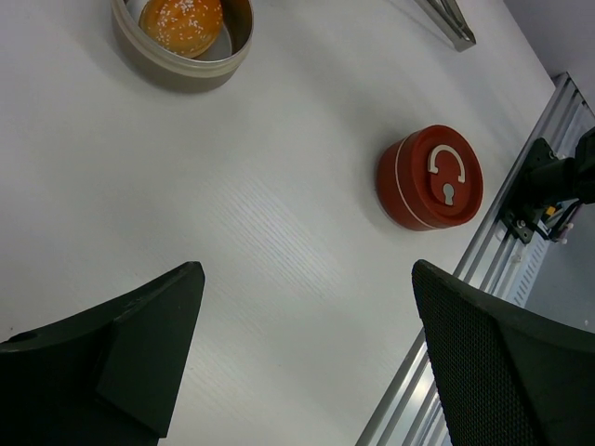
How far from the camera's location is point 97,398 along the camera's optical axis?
0.251 ft

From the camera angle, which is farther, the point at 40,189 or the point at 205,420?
the point at 205,420

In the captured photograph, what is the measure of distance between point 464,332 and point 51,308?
0.280 m

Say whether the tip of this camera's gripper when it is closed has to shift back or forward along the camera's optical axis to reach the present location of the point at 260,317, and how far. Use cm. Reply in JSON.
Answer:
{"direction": "forward", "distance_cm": 18.7}

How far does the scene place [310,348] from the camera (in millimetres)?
355

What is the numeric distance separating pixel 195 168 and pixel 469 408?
29.0 cm

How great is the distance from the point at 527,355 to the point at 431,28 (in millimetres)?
575

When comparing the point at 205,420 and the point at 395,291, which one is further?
the point at 395,291

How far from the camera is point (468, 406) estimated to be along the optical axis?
0.097m

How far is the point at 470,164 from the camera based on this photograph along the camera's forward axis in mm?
425

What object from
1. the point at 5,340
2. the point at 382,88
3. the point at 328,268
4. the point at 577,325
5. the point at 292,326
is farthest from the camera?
the point at 577,325

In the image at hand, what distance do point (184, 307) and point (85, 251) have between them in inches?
7.67

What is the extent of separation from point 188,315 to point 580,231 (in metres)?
0.743

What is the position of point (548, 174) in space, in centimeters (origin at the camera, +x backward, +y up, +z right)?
(-53.4, 7.3, 36.5)

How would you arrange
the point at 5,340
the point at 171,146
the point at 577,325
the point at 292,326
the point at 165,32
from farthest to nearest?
the point at 577,325
the point at 292,326
the point at 171,146
the point at 165,32
the point at 5,340

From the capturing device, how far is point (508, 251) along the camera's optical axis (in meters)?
0.531

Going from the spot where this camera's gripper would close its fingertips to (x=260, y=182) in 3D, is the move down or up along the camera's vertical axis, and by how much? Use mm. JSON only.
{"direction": "up", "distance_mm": 59}

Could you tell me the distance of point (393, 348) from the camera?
40.4 cm

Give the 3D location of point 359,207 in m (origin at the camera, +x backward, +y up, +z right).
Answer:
(-0.412, 0.018, 0.065)

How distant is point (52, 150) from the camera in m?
0.277

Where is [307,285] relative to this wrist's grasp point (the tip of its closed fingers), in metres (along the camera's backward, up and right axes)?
(-0.215, -0.043, 0.004)

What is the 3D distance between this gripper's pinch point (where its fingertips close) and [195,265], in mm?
44

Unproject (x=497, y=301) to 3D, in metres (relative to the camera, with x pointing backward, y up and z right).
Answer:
(-0.098, -0.021, 0.053)

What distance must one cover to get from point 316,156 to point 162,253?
18.8 cm

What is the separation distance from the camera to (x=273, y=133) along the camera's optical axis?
373 mm

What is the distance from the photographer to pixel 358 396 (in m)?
0.373

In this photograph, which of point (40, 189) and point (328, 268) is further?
point (328, 268)
